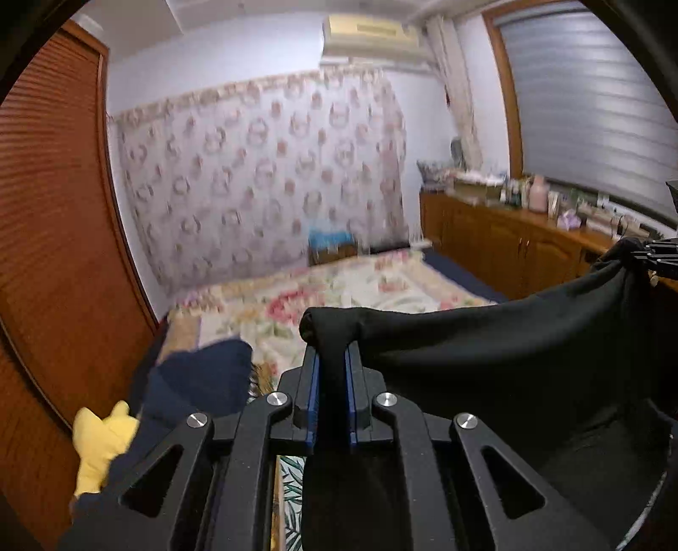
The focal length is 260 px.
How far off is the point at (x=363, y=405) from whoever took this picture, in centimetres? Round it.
7 centimetres.

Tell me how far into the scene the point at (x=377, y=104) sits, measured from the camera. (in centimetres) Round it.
It's about 172 centimetres away.

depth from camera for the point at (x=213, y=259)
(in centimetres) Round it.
It's about 187 centimetres away.

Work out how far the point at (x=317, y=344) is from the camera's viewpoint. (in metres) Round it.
0.11 metres, roughly.

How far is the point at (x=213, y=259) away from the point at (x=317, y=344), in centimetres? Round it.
Roughly 199 centimetres in a straight line.

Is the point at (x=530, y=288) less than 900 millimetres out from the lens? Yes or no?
no

